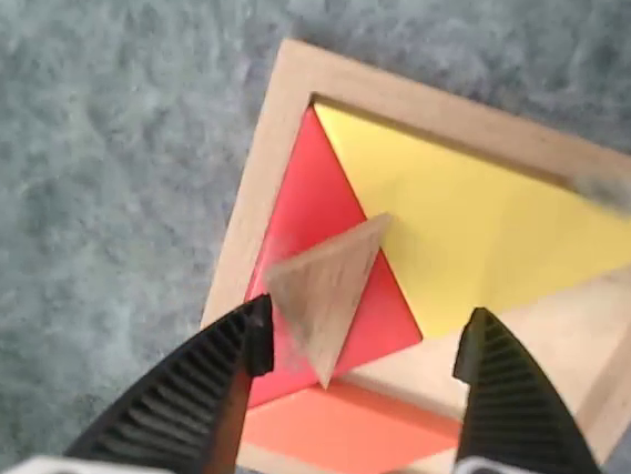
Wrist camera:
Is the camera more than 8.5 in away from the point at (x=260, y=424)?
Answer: Nope
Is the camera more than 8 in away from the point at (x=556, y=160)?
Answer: Nope
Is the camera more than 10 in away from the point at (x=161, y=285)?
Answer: Nope
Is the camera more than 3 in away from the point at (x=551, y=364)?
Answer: Yep
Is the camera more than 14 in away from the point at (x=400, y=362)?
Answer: Nope
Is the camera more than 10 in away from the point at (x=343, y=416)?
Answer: Nope
